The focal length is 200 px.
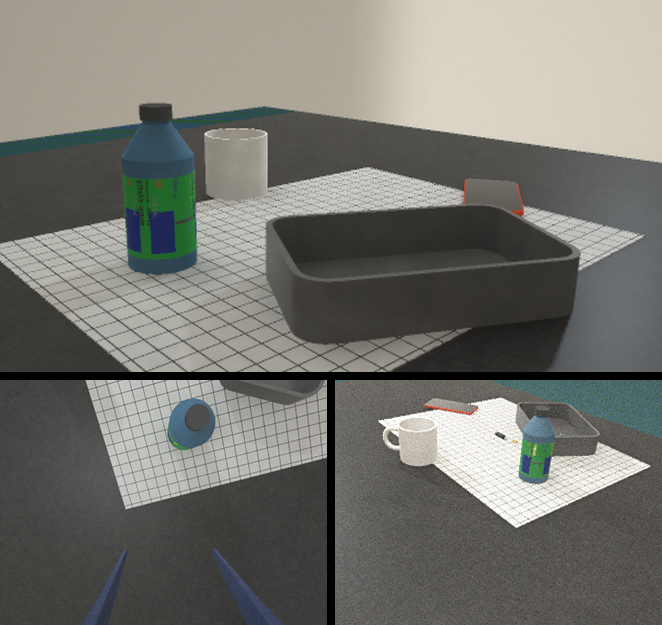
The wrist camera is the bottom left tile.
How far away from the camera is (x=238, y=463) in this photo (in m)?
0.412

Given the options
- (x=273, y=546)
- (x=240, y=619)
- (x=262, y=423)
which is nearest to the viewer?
(x=262, y=423)

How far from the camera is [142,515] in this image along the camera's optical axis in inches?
17.13

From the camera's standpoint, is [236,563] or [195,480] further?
[236,563]

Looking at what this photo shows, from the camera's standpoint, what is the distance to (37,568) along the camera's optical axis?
18.10 inches

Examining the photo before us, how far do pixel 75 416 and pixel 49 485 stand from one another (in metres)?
0.148

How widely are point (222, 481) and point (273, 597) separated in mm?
309

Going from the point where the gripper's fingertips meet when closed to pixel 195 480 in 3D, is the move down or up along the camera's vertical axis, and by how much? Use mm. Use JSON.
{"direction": "up", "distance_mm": 84}

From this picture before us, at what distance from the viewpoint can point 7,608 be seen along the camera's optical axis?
0.482 meters

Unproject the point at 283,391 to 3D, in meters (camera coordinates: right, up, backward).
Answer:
(0.198, 0.185, -0.337)

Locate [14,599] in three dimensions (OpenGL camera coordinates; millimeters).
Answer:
(-348, -228, -477)

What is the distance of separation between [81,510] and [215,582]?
0.341m

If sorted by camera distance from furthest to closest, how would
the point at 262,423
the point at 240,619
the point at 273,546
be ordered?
the point at 240,619 → the point at 273,546 → the point at 262,423

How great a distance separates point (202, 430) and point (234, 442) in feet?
0.531

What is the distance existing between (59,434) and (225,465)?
1.100ft

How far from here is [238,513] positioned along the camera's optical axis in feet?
1.430

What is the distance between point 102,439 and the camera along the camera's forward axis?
401mm

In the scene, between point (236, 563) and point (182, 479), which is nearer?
point (182, 479)

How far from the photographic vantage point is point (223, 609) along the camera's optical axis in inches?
19.18

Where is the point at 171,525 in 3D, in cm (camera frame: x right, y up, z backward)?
(1.7, -5.1, -44.1)

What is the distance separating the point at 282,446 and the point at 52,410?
1.491 feet

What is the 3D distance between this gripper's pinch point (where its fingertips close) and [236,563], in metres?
0.355

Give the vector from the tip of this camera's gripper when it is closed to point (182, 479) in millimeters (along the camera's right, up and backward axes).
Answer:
(33, 86, -257)

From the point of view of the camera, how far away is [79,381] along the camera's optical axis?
1.241ft

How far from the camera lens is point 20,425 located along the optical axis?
394 mm

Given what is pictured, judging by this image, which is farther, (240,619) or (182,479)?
(240,619)
